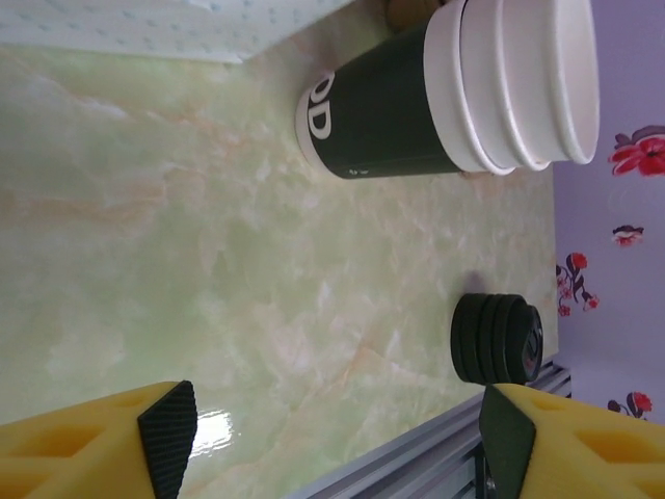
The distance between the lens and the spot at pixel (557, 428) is 67 mm.
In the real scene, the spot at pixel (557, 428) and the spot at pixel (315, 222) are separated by 200 mm, point to point.
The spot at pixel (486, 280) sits 458 mm from the camera.
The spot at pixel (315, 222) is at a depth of 256 mm.
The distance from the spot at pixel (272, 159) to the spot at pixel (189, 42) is 75 mm.
